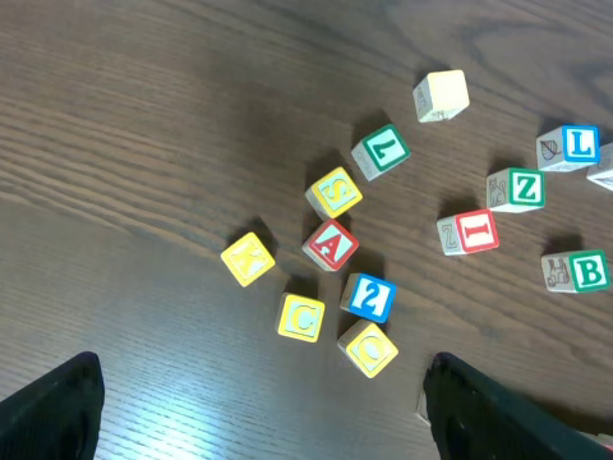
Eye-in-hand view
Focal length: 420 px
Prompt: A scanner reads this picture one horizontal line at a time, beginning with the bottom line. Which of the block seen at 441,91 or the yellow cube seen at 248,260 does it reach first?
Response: the yellow cube

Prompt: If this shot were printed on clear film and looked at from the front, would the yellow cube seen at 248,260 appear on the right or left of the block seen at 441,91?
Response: left

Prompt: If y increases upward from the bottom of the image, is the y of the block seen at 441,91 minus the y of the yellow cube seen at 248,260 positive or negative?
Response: positive

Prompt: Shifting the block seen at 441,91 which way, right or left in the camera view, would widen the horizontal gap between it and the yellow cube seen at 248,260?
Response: right

